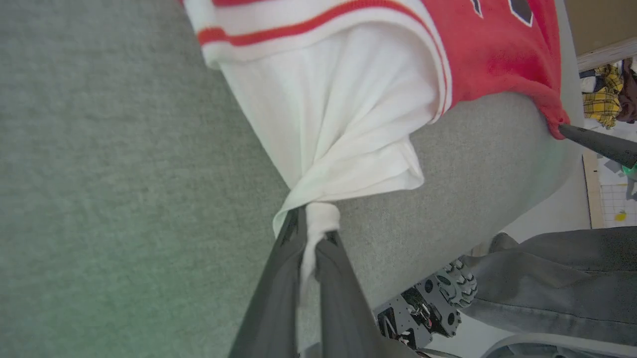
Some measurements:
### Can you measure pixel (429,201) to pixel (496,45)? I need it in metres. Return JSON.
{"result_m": 0.120}

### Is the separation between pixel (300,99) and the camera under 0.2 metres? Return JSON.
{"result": true}

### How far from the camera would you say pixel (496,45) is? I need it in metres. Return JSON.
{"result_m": 0.167}

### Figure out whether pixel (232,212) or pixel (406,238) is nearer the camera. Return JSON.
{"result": "pixel (232,212)"}

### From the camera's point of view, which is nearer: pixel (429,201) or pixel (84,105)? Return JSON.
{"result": "pixel (84,105)"}

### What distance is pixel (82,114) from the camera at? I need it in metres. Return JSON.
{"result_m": 0.067}

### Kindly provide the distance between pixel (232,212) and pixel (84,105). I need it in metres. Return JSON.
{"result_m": 0.054}

